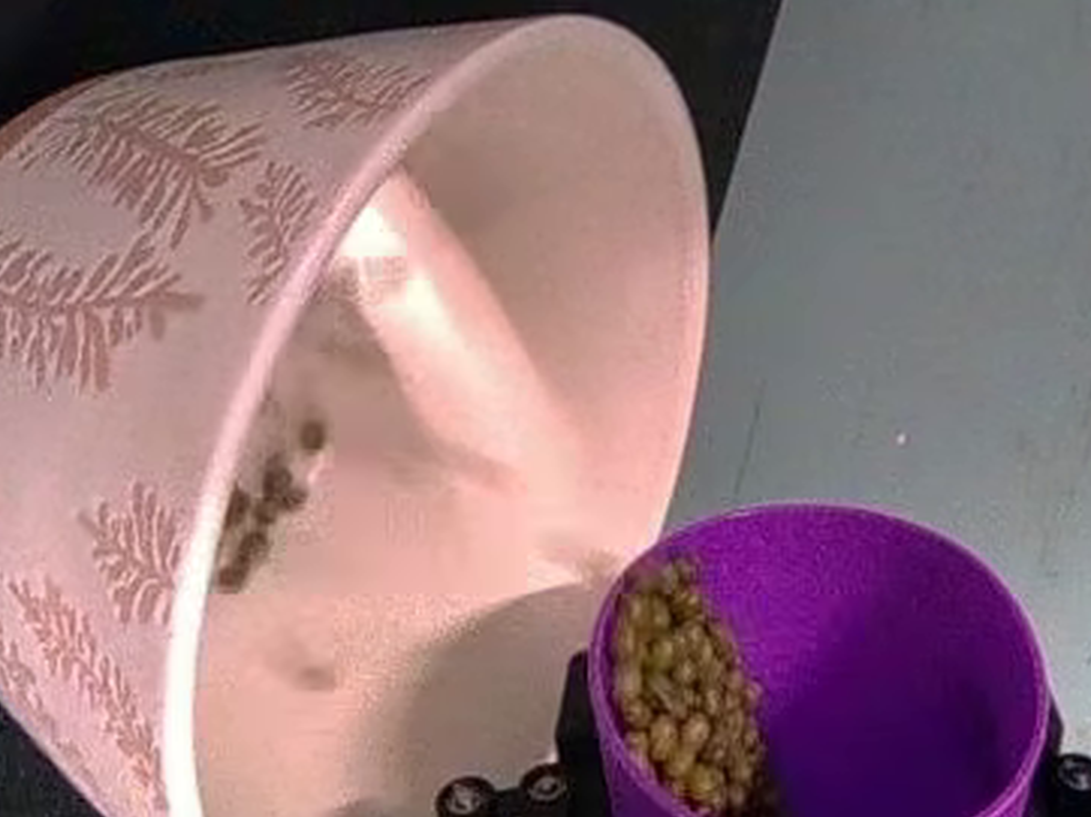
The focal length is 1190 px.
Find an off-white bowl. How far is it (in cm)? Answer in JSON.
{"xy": [116, 384], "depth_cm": 12.6}
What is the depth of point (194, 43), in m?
0.201
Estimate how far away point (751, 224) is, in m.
0.765
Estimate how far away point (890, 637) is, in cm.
15.7
